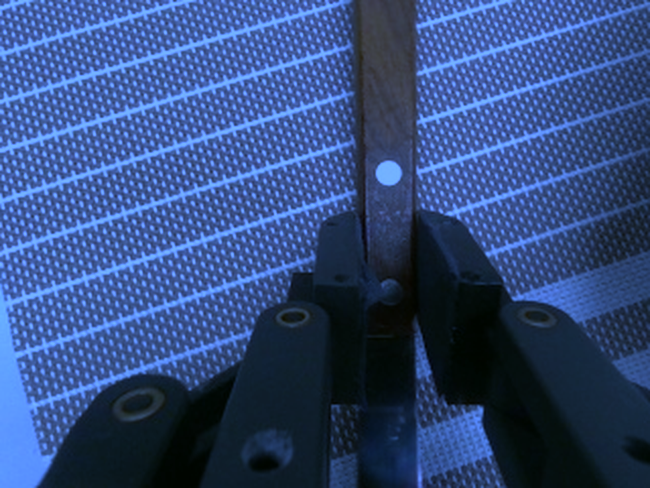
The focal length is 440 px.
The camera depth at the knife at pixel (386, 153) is 9.4 centimetres.
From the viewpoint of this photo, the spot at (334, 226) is 9.3 centimetres away.
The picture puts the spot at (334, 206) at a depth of 11.2 centimetres.
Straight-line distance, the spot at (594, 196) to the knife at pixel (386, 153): 5.9 centimetres.
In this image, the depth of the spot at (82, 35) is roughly 12.0 centimetres.
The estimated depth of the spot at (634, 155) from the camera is 11.1 centimetres.
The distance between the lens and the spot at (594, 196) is 11.0 centimetres.
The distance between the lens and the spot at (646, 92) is 11.3 centimetres.
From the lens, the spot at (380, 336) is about 9.3 centimetres away.
